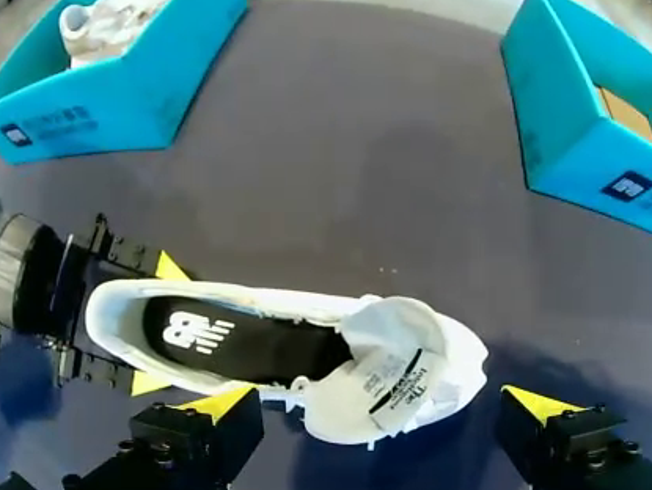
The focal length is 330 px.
The distance between the lens and the black insole near [234, 340] is 237 mm.
Of the two, the point at [333, 29] and the point at [437, 220], the farther is the point at [333, 29].
The distance between the lens and the point at [531, 186] is 314 mm.
Relative to the camera, the point at [398, 91] sits at a depth of 365 mm.
